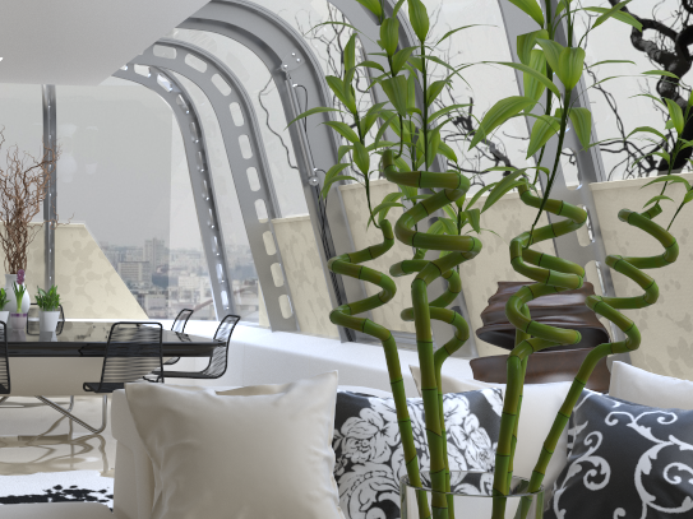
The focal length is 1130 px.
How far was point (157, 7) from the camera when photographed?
23.2ft

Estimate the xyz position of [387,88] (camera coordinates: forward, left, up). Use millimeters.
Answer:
(1469, -51, 219)

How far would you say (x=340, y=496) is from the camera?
10.1 ft

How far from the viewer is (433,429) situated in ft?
5.10

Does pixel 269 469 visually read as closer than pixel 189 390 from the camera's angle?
Yes

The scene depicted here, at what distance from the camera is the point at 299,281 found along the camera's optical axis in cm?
993

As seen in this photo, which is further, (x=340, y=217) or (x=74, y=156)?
(x=74, y=156)

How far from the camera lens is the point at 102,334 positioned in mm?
8278

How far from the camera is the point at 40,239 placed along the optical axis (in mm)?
11461

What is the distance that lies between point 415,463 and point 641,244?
4251 mm

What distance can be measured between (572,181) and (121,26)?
3.29 metres

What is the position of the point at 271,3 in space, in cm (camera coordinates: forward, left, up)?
(818, 55, 185)

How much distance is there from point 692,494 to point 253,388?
3.91 feet

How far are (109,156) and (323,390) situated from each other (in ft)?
28.6

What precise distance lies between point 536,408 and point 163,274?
875 cm

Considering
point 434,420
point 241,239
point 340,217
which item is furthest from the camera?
point 241,239

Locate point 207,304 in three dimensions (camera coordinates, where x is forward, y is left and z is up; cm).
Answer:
(1202, 149, -48)

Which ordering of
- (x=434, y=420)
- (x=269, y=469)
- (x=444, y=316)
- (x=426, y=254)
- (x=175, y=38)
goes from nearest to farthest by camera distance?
1. (x=434, y=420)
2. (x=444, y=316)
3. (x=269, y=469)
4. (x=426, y=254)
5. (x=175, y=38)

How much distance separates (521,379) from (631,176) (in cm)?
423

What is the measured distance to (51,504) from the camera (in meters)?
3.49

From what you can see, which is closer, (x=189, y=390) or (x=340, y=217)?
(x=189, y=390)

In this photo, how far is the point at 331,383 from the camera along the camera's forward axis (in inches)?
125

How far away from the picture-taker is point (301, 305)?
32.9 ft
